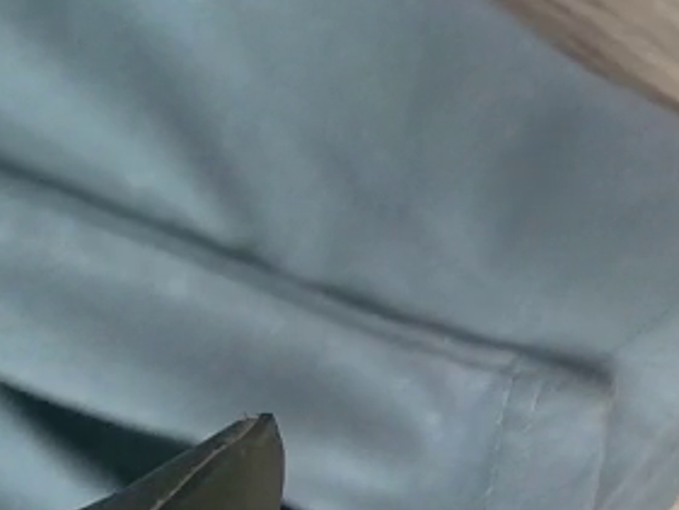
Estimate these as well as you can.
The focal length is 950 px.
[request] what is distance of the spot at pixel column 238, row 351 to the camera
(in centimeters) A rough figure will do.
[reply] Around 19 centimeters
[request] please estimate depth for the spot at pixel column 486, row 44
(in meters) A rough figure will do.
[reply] Around 0.17 meters
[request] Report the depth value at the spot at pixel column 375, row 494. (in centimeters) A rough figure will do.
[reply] Around 20 centimeters
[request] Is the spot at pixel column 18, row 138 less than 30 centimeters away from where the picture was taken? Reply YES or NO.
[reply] YES
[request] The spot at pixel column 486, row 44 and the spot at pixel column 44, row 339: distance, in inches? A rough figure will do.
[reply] Around 4 inches
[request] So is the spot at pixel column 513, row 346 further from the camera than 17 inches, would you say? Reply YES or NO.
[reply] NO
